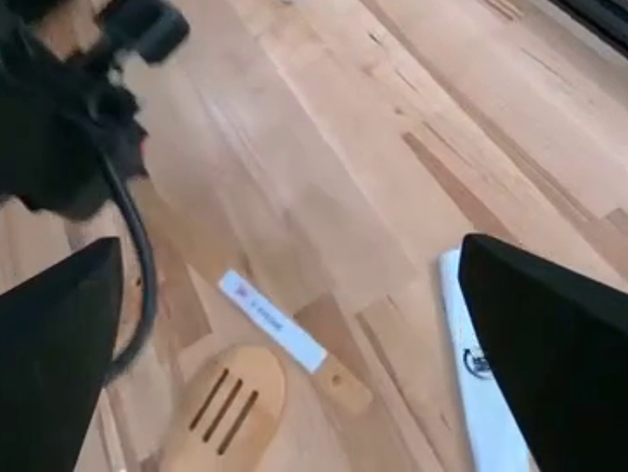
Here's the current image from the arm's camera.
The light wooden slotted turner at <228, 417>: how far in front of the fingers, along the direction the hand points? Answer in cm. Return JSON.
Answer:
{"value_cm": 16.5}
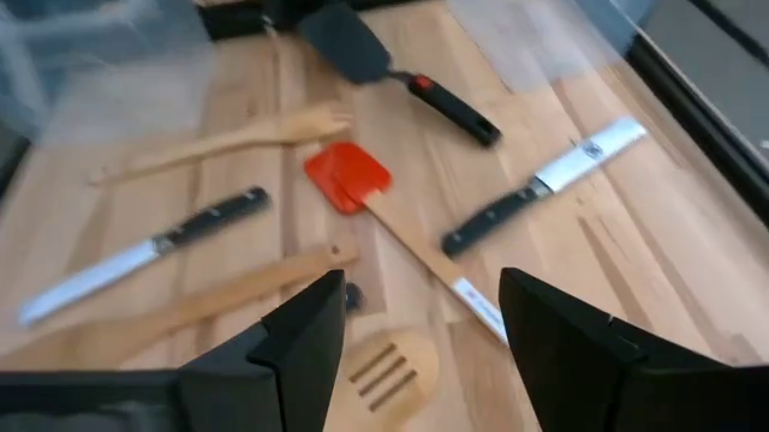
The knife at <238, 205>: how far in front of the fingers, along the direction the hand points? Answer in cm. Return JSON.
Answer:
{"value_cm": 26.3}
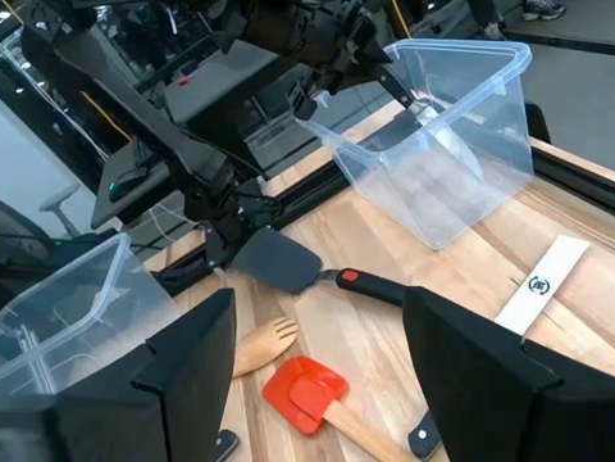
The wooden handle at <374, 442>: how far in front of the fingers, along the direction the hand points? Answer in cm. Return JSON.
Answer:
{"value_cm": 16.3}
